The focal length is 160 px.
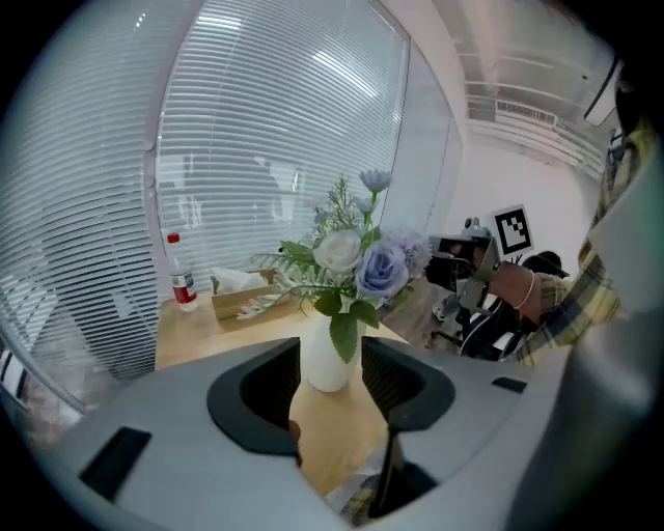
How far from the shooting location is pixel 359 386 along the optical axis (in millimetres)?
285

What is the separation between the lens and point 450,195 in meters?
1.956

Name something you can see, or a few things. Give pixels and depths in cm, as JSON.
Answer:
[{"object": "vase", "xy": [329, 358], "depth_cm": 22.7}]

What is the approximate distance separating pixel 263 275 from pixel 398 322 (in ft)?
4.632

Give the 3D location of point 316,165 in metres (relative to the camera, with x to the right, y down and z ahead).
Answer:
(-0.055, -0.388, 0.554)

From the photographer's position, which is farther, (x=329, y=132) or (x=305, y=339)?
(x=329, y=132)

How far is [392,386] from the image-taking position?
0.062 meters

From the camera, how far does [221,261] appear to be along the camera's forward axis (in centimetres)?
47.3

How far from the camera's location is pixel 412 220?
4.315 ft

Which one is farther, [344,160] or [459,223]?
[459,223]

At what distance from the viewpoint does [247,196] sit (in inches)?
17.66

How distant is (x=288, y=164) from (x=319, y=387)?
0.649m

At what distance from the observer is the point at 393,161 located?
83.0cm

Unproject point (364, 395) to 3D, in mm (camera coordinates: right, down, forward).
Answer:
(70, 276, 266)

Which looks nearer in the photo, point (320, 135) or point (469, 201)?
point (320, 135)

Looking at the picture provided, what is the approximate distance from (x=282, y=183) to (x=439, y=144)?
1.683 meters

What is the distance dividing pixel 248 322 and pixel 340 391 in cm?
30.4

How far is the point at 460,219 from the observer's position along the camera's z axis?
2.027 m
